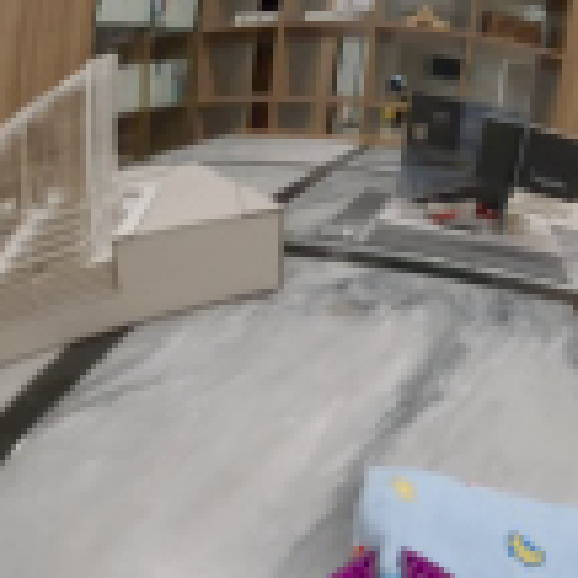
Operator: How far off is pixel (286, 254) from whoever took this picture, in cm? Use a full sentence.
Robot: Pixel (286, 254) lies at roughly 60 centimetres from the camera.
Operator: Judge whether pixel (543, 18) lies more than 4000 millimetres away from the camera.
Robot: no
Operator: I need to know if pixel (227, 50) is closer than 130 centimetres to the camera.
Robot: no
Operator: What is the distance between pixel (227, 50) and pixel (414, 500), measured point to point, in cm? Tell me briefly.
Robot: Straight-line distance, pixel (227, 50) to pixel (414, 500): 352 centimetres.
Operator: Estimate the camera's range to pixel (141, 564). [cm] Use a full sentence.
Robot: The camera is separated from pixel (141, 564) by 21 centimetres.
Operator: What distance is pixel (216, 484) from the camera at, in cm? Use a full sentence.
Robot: The depth of pixel (216, 484) is 26 centimetres.
